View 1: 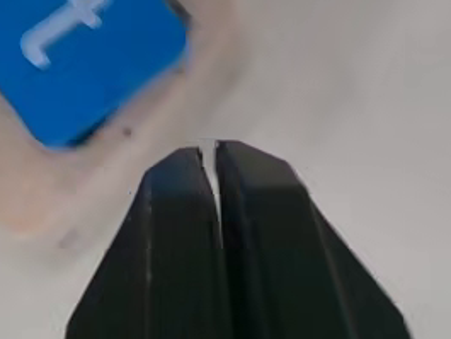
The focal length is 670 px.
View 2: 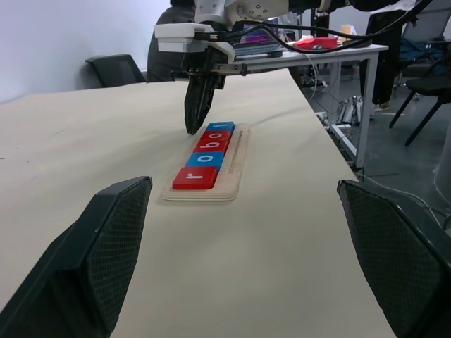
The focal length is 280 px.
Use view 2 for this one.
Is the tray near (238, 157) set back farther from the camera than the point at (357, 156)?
no
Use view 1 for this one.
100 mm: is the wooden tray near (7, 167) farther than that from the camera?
yes
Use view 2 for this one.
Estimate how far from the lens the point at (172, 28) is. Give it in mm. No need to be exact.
Maybe 306 mm.
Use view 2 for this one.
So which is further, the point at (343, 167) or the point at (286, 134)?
I'd go with the point at (286, 134).
